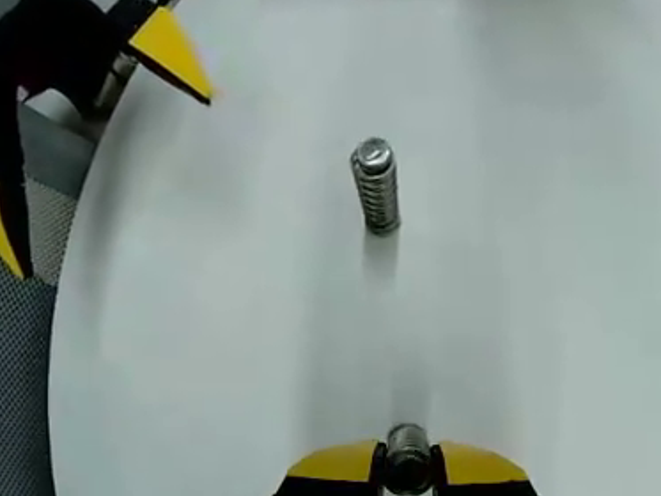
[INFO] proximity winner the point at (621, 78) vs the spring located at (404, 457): the spring located at (404, 457)
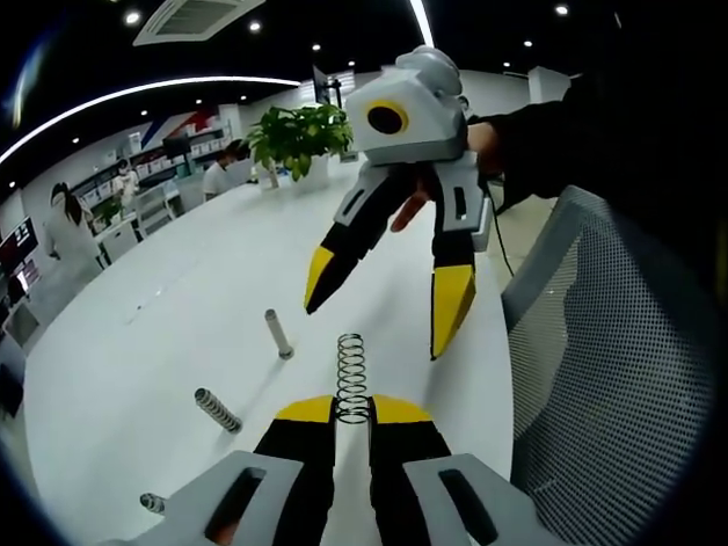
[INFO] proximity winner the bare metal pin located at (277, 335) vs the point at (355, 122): the point at (355, 122)
